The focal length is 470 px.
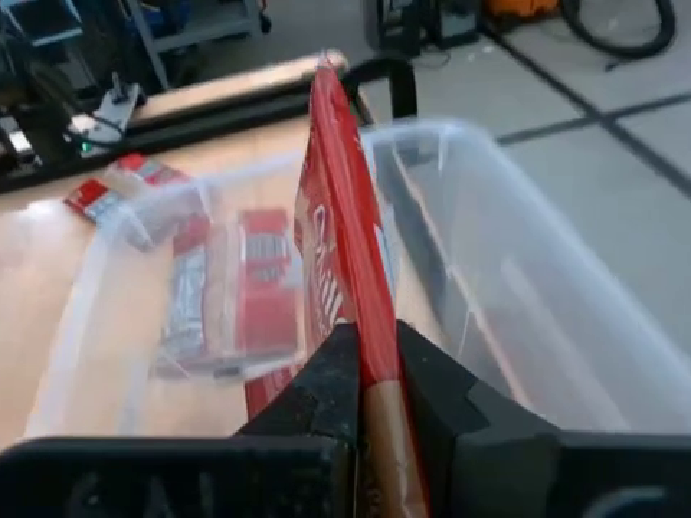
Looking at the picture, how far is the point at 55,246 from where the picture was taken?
467mm

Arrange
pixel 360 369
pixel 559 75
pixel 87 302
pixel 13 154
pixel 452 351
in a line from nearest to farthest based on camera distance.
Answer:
pixel 360 369
pixel 452 351
pixel 13 154
pixel 87 302
pixel 559 75

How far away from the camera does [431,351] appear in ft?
0.290

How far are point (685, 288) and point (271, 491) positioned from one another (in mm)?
1444

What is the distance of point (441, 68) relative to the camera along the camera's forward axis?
236.4cm

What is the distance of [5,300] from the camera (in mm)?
419

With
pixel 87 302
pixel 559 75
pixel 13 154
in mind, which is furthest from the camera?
pixel 559 75

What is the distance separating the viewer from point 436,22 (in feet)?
8.127

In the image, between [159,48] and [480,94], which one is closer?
[480,94]

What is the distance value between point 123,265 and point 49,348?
0.317ft

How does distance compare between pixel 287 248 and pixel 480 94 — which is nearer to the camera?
pixel 287 248

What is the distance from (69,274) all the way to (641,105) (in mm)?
2039

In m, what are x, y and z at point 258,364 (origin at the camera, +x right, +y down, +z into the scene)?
(-0.059, 0.071, 0.310)

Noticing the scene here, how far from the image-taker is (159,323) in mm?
363

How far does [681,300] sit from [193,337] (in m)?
1.261

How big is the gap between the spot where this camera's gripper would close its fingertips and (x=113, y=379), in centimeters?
28.8

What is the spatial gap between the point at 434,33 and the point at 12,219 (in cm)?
245.7

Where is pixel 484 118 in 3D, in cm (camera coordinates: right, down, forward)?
(56.7, -57.6, 195.3)

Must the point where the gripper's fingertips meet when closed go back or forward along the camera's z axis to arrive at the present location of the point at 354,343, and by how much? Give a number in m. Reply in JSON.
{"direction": "back", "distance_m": 0.018}

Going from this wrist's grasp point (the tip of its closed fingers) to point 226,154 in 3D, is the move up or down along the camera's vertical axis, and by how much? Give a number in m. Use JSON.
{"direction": "up", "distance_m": 0.141}

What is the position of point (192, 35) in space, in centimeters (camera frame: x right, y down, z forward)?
(-81.4, -118.6, 242.5)

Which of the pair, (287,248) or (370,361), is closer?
(370,361)

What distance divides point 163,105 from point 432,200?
1.863 feet

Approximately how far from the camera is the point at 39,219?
514mm

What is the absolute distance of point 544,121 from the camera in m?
1.855

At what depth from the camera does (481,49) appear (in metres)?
2.440

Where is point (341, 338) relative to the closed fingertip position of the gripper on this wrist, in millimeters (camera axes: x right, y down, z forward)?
(-5, -3, -14)
